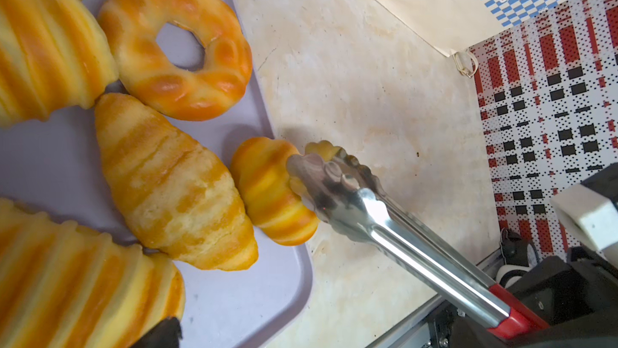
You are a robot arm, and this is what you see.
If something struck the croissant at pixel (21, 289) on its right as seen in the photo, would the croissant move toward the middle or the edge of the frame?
The edge.

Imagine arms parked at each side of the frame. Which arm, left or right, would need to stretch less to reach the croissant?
Left.

